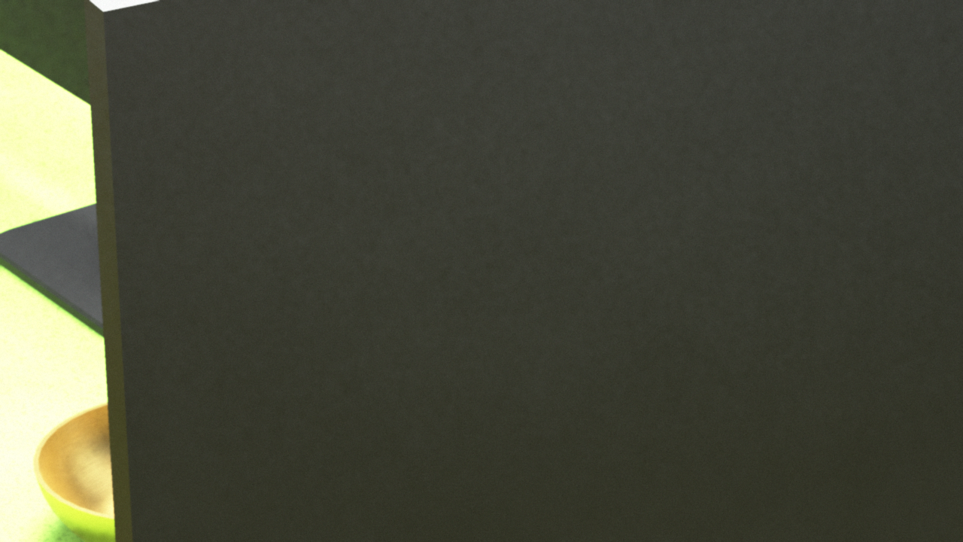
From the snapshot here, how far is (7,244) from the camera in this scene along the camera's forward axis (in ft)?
7.981

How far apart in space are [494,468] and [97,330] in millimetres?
729

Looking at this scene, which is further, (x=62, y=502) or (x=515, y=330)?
(x=62, y=502)

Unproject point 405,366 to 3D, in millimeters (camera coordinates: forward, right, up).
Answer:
(1602, -34, -43)

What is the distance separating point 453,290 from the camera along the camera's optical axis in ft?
5.245

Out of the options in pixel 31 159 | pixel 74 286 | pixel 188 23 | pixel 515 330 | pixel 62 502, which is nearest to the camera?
pixel 188 23

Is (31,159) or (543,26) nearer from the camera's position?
(543,26)

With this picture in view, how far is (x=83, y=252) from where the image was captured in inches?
95.31

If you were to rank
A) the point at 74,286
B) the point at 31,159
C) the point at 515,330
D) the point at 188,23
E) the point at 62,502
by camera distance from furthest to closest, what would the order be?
the point at 31,159
the point at 74,286
the point at 62,502
the point at 515,330
the point at 188,23

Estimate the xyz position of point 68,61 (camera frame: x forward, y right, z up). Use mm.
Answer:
(2437, -280, 142)

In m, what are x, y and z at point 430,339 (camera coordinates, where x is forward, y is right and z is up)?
(1.603, -0.023, -0.030)

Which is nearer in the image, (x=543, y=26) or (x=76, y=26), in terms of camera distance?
(x=543, y=26)

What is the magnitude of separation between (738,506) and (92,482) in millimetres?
529

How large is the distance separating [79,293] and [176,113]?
889mm

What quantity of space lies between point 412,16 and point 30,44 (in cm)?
98.9

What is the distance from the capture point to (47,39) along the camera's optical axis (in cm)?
245.4

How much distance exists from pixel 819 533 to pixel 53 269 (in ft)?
2.581

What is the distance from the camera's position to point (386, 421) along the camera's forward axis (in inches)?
63.34

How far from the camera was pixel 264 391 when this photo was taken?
1.569 m

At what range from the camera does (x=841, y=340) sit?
1.725m

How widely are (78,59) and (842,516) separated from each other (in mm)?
836

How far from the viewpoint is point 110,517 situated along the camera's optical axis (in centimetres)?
202.2

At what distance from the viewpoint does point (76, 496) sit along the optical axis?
2112mm
